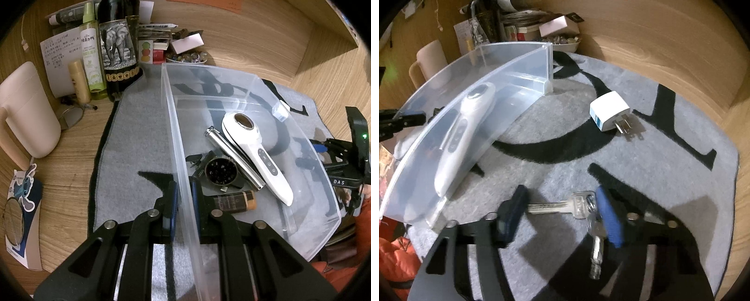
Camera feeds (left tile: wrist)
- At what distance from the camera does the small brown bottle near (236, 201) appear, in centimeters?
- I'd estimate 13.6 centimeters.
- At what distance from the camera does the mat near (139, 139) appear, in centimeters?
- I'd estimate 18.6 centimeters.
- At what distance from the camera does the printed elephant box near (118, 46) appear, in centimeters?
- I'd estimate 15.6 centimeters.
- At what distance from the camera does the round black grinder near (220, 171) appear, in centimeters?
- I'd estimate 15.6 centimeters.
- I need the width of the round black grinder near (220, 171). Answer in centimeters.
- Approximately 3.6 centimeters.
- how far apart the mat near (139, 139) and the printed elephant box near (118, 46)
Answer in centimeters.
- It's about 15.1 centimeters.
